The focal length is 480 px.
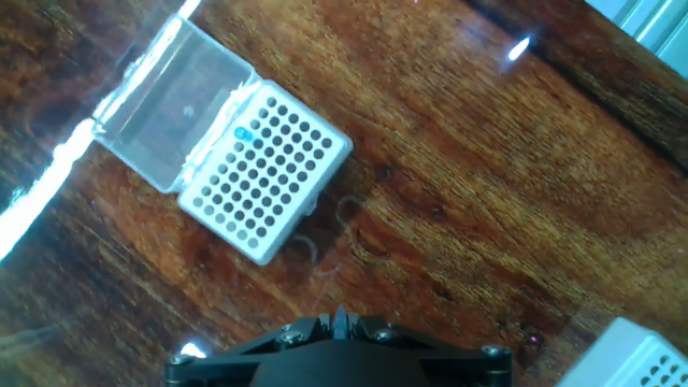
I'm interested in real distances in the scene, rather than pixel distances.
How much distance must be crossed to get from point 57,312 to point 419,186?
339 mm

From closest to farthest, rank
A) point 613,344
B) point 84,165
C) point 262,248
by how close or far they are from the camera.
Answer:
point 262,248
point 613,344
point 84,165

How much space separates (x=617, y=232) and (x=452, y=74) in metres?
0.195

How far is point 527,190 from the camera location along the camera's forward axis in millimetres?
419

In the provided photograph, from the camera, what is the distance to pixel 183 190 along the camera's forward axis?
379 mm

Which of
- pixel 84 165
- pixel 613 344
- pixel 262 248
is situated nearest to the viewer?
pixel 262 248

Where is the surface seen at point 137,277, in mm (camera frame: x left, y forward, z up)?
(185, 430, -78)

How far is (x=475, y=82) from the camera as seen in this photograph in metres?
0.419

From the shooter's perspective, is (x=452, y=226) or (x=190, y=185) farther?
(x=452, y=226)

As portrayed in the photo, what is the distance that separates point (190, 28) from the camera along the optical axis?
1.394 ft

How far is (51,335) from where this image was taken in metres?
0.433

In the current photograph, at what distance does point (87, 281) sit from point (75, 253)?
0.088ft

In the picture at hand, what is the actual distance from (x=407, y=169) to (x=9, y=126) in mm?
355

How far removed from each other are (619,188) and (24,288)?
1.732 feet

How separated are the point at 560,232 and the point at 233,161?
11.02 inches

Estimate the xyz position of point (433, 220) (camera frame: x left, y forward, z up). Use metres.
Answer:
(-0.075, 0.422, -0.028)

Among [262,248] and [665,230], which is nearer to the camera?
[262,248]

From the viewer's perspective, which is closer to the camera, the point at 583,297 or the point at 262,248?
the point at 262,248

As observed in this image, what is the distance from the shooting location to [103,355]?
1.417 feet

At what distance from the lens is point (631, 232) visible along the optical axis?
41.7 cm

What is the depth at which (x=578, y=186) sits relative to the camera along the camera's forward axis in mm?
417

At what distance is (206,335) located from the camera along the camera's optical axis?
0.429 meters

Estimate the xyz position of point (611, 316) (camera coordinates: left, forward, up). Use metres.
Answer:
(-0.226, 0.418, -0.109)
